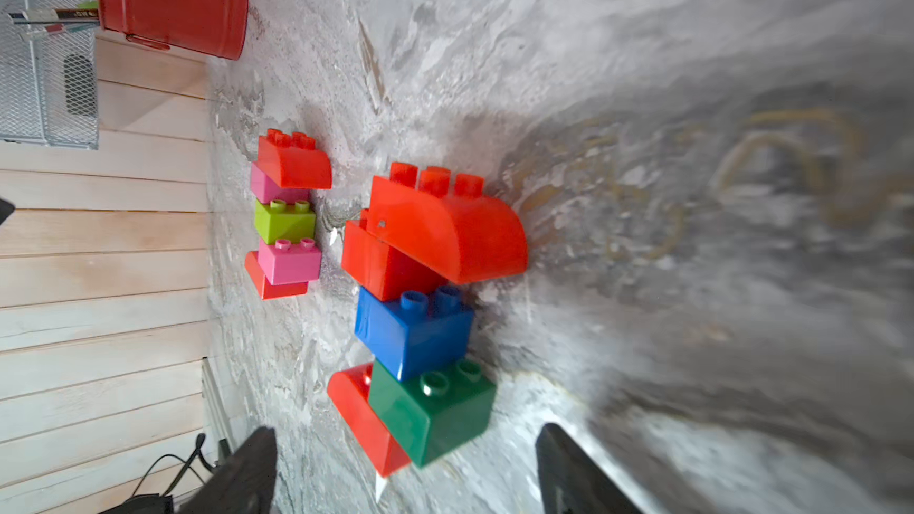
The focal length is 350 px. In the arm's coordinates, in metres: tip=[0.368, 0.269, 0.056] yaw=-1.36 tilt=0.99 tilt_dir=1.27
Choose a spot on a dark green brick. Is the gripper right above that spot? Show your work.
Dark green brick: at (431, 410)
Where the gripper would land: (513, 400)
Offset right in the image ≈ -0.008 m
Offset up in the image ≈ 0.003 m
Image right, in the arm's axes = (cos(yaw), sin(yaw)) = (cos(-1.36), sin(-1.36)) = (0.209, -0.978)
Image up, in the arm's axes = (-sin(yaw), cos(yaw)) = (0.978, 0.209)
Move = offset right × image right + offset up × image up = -0.008 × (0.209, -0.978) + 0.003 × (0.978, 0.209) = (0.001, 0.008) m
Target = tip + move = (0.368, 0.269) + (0.001, 0.008) = (0.369, 0.277) m
Length of the move = √(0.001² + 0.008²) = 0.008 m
Lined up (within 0.02 m)? 0.008 < 0.02, so yes
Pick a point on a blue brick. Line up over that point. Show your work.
Blue brick: at (414, 331)
Where the gripper would land: (513, 400)
Offset right in the image ≈ -0.015 m
Offset up in the image ≈ 0.024 m
Image right, in the arm's axes = (cos(yaw), sin(yaw)) = (cos(-1.36), sin(-1.36)) = (0.209, -0.978)
Image up, in the arm's axes = (-sin(yaw), cos(yaw)) = (0.978, 0.209)
Move = offset right × image right + offset up × image up = -0.015 × (0.209, -0.978) + 0.024 × (0.978, 0.209) = (0.020, 0.020) m
Target = tip + move = (0.368, 0.269) + (0.020, 0.020) = (0.388, 0.289) m
Length of the move = √(0.020² + 0.020²) = 0.028 m
Lined up to begin with (within 0.02 m)? 0.028 ≥ 0.02, so no
